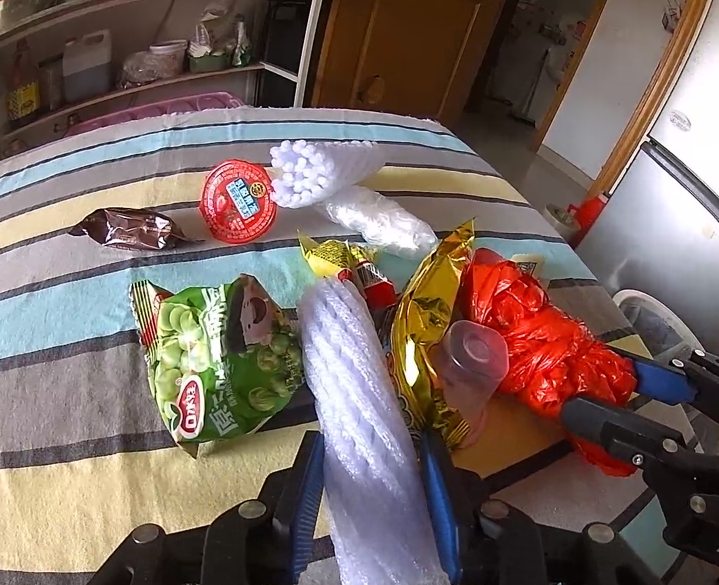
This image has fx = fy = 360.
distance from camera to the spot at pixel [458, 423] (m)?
approx. 0.117 meters
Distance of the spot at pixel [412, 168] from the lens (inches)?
approx. 12.1 inches
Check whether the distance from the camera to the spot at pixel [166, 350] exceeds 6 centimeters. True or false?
true
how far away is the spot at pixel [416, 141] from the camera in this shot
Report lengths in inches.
approx. 14.3 inches
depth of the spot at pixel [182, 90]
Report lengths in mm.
approx. 958 millimeters
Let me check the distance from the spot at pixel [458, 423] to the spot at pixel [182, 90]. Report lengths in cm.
approx. 127.7 centimeters
